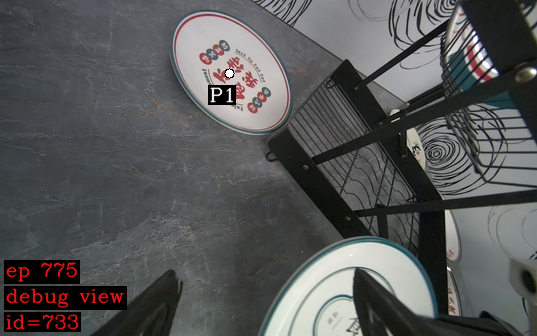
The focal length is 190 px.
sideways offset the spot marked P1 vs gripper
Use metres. 0.056 to the left
